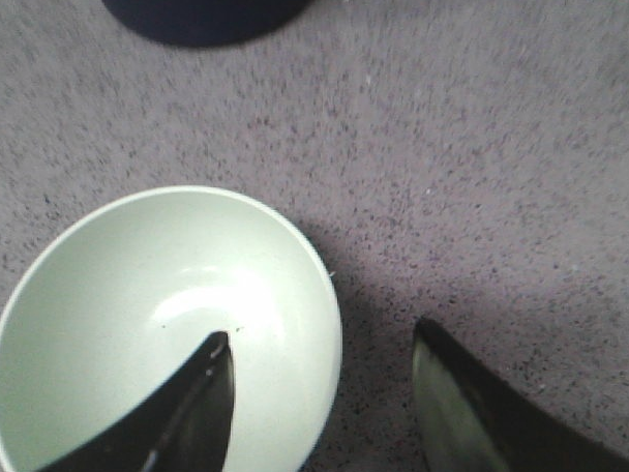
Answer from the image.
At what distance from the camera does the surface at (75, 99) appear?
12.5 inches
Please report the distance between the lens and the surface at (489, 455).
2.9 inches
So which is further, the surface at (90, 425) or the surface at (135, 38)?
the surface at (135, 38)
How far does the camera sit from the surface at (575, 25)?
12.5 inches
Estimate how far the surface at (589, 113) lies from the surface at (135, 38) in the physical scene.
11.2 inches
In this picture, how far from the camera is the surface at (589, 113)?
11.5 inches
How far away does the surface at (565, 113) sit from the point where this was shot?
11.5 inches
